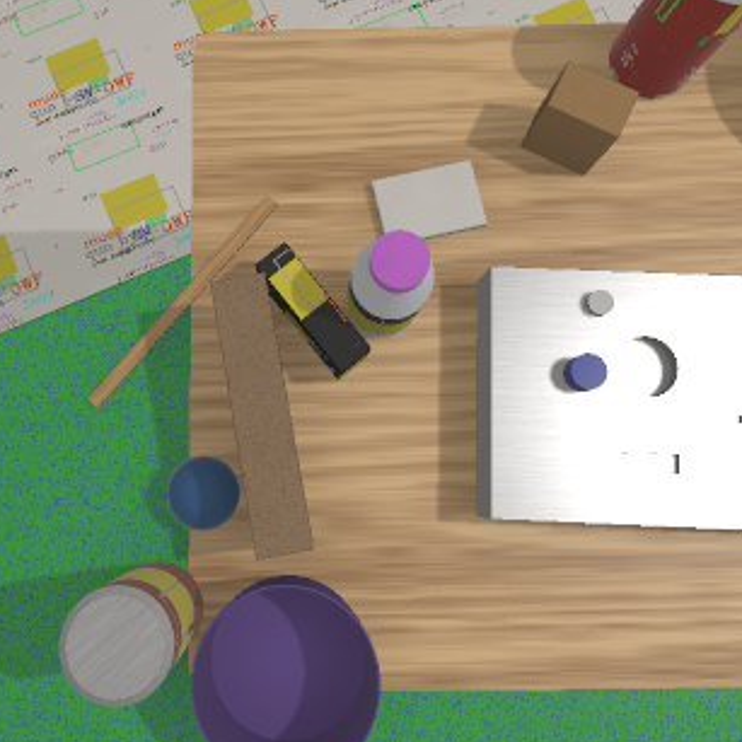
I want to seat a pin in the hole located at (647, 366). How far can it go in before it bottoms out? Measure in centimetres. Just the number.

1.2

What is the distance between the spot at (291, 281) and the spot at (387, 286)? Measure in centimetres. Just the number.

8.8

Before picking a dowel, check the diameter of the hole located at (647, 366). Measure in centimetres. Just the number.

3.5

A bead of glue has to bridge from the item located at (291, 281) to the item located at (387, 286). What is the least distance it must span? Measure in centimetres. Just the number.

0.7

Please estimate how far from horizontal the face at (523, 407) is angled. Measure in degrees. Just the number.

0

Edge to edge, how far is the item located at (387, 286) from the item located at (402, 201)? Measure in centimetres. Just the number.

1.4

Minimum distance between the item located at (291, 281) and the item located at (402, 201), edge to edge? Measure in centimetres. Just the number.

5.4

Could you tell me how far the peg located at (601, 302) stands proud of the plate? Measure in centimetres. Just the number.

0.7

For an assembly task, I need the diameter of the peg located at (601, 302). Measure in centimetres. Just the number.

1.4

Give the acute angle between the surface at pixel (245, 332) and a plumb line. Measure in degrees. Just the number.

90

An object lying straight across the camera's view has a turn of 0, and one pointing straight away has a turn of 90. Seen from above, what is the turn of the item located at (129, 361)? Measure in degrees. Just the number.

50

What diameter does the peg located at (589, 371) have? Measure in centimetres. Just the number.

2.0

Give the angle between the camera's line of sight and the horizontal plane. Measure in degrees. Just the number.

83

